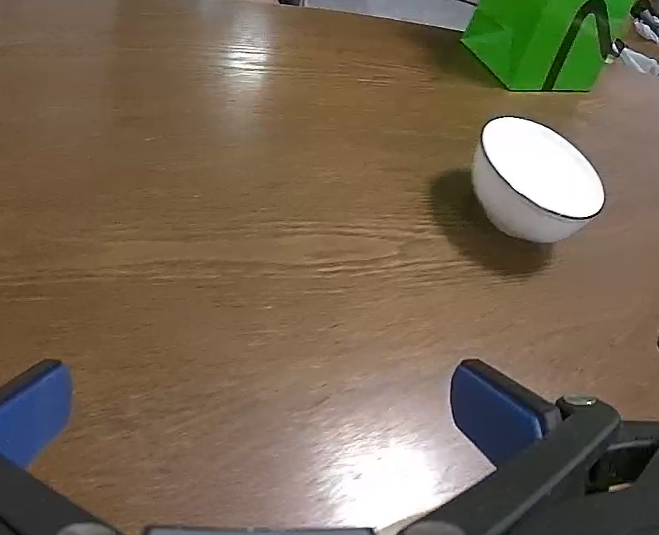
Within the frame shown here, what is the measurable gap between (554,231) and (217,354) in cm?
26.8

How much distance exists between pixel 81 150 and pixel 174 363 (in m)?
0.182

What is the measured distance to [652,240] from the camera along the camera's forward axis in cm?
54.9

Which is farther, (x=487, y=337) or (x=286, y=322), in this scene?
(x=487, y=337)

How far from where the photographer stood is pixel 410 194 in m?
0.473

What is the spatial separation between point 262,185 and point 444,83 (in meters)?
0.285

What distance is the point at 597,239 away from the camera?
1.693 feet

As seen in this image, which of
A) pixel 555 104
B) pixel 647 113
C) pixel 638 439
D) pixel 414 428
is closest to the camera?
pixel 638 439

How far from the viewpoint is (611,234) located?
1.739ft

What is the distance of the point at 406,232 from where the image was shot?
44.4cm

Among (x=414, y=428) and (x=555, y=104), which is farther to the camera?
(x=555, y=104)

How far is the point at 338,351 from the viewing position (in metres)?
0.360

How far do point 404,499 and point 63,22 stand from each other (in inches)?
19.59

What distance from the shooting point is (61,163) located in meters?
0.385

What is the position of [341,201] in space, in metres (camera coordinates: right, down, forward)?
(0.009, -0.049, 0.443)

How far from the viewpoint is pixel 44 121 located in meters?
0.405

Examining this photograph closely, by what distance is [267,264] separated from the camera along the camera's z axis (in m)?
0.386

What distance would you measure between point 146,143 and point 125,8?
0.704 ft

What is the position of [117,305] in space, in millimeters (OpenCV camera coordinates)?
(-122, 23, 332)

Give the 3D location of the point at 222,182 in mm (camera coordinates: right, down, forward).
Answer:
(-76, -60, 420)

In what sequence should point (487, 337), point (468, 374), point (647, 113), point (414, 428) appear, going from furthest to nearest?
point (647, 113), point (487, 337), point (414, 428), point (468, 374)

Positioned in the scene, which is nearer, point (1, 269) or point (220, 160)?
point (1, 269)

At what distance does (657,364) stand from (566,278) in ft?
0.363
